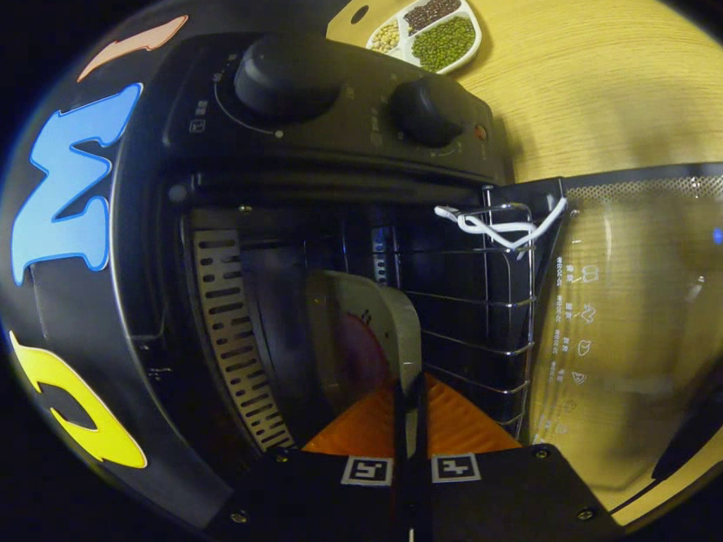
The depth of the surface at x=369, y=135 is 8.8 cm.
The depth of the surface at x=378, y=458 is 6.6 cm.
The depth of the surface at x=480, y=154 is 12.1 cm.
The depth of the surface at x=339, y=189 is 9.2 cm.
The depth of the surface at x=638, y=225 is 8.6 cm.
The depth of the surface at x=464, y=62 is 14.7 cm.
